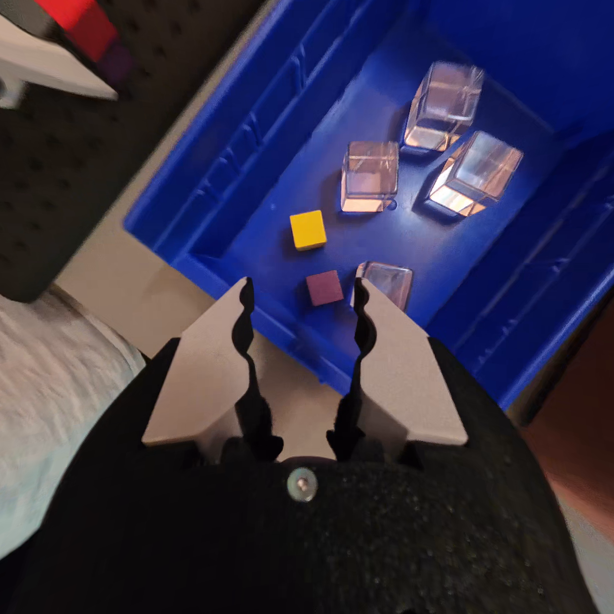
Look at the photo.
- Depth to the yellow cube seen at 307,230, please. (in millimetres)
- ~203 millimetres.
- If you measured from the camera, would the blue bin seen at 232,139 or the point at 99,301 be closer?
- The blue bin seen at 232,139.
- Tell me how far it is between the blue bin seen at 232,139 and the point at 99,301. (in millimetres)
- ~191 millimetres.
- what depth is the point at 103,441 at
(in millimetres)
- ~61 millimetres.
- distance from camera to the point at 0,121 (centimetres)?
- ~20.0 centimetres.
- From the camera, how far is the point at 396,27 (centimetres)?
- ~21.5 centimetres.
